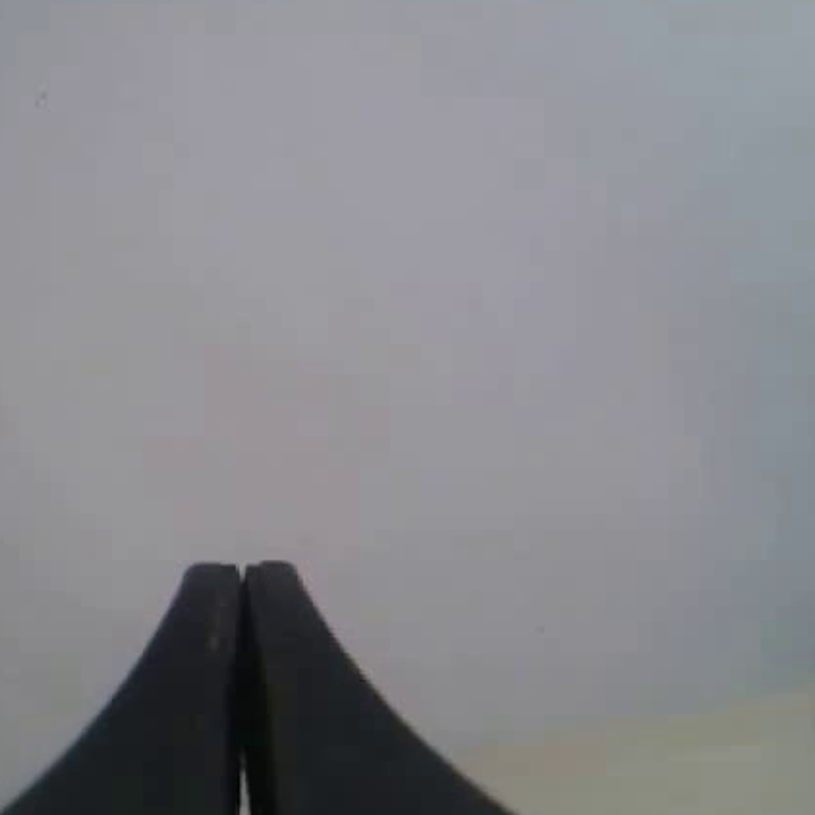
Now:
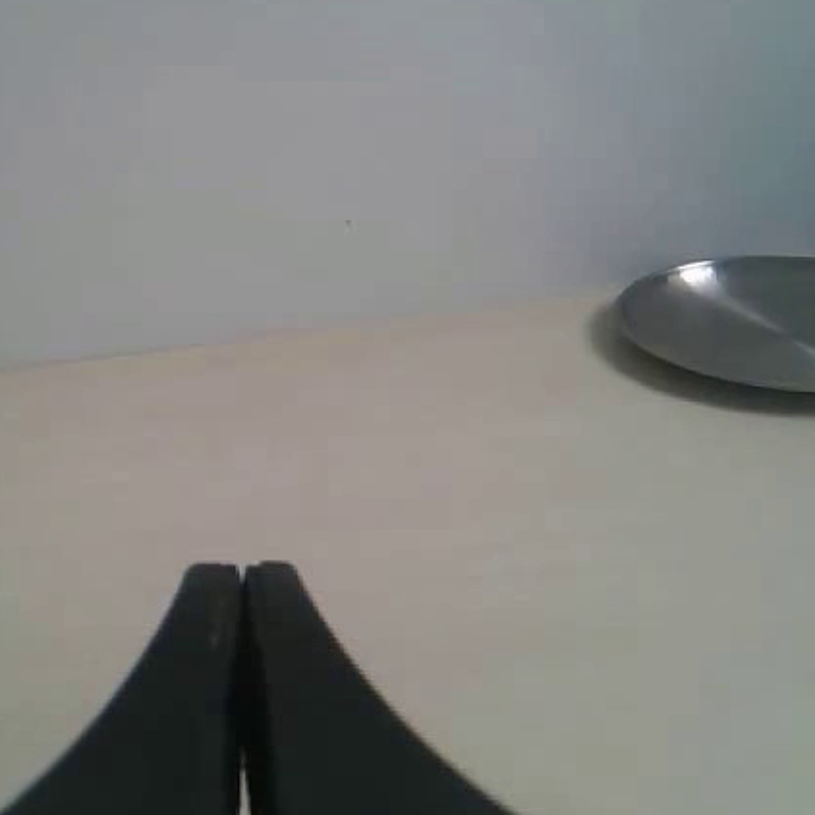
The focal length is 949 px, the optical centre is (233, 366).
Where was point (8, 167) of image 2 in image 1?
hidden
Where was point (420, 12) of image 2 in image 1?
[581, 450]
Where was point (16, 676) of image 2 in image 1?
out of view
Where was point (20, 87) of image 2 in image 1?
[222, 550]
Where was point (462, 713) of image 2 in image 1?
out of view
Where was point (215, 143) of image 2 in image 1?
[403, 581]
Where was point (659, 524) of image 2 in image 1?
out of view
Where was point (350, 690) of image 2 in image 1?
on the gripper
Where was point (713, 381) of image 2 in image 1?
out of view
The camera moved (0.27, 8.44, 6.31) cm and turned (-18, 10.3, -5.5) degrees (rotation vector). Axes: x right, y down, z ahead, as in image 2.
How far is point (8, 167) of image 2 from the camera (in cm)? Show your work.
Match in image 1: hidden, so can't triangulate
Estimated depth ≈ 61.2 cm
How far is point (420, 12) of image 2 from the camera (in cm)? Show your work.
Match in image 1: (581, 450)
Lens distortion: small
Without the rotation = (581, 450) rotated by (18, -10.3, 5.5) degrees = (406, 175)
Disparity in y = 175 − 12 = 163 px
Pixels from centre = 175 − 366 = -191 px
Depth = (focal length × move down − pixels from centre × move ahead) ÷ disparity = (949 × 8.44 − (-191) × 6.31) ÷ 163 = (8009.56 − (-1205.21)) ÷ 163 = 9214.77 ÷ 163 = 56.5 cm
